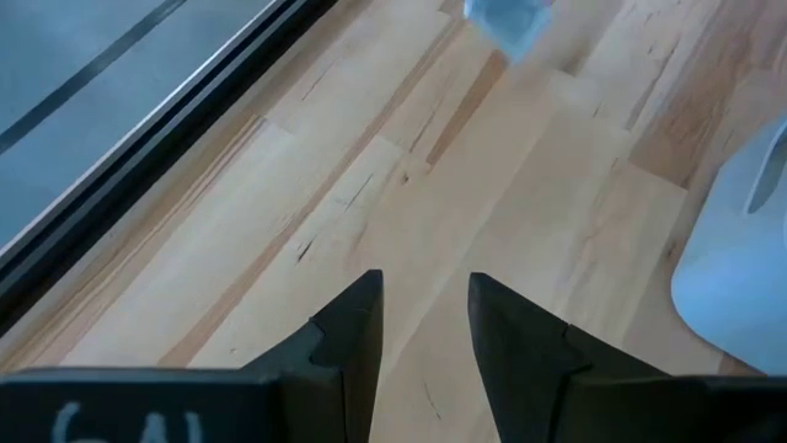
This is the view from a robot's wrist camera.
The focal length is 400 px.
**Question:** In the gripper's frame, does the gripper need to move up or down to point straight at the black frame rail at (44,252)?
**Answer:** Down

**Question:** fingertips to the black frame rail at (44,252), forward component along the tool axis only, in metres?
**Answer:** About 0.101 m

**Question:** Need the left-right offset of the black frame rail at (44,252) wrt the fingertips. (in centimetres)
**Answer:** 20.3 cm left

